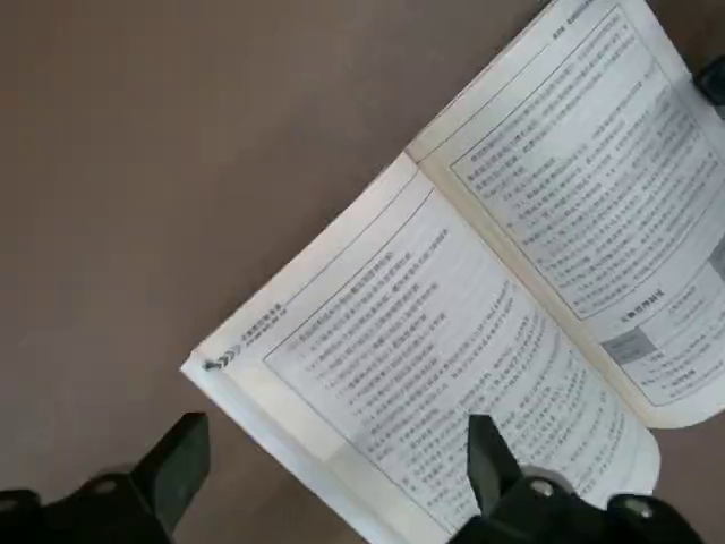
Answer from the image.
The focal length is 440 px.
Operator: Between pixel column 280, row 308 and pixel column 308, row 58, how far is it? Report lengths in m. Just the number.
Robot: 0.132
Operator: Between pixel column 219, row 331 and pixel column 582, row 464, how far is it? Report lengths in m. Just the number.
Robot: 0.204
Operator: Between pixel column 309, row 330 and pixel column 664, row 253, how far is it? Report lengths in m. Just the number.
Robot: 0.202
Operator: Looking from the camera, how much further away is pixel column 664, row 253 than pixel column 280, row 308? Report lengths in m. Just the number.
Robot: 0.047
Operator: How far from the camera would you say pixel column 654, row 207 is? Report lengths in m. Just the number.
Robot: 0.244
